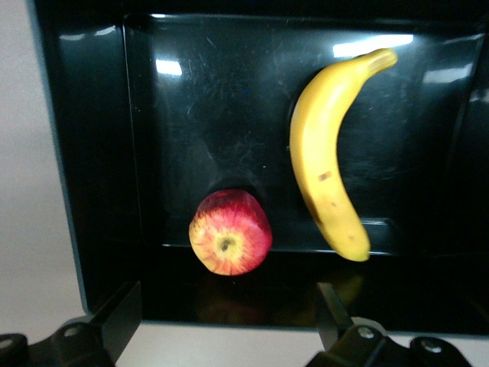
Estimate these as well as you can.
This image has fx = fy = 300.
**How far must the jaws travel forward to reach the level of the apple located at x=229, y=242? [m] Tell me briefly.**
About 0.077 m, forward only.

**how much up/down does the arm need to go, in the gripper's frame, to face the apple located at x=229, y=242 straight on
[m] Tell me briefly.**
Just 0.010 m up.

